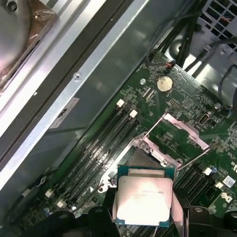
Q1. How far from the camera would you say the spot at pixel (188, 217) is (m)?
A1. Approximately 0.099 m

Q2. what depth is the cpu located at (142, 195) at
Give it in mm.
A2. Approximately 152 mm

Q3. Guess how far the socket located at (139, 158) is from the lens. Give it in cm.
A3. Approximately 25.3 cm

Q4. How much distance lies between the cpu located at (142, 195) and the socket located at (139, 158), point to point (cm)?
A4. Approximately 10.2 cm

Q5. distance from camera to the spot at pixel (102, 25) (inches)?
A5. Approximately 4.3 in

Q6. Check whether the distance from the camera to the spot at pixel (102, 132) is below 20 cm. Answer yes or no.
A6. No

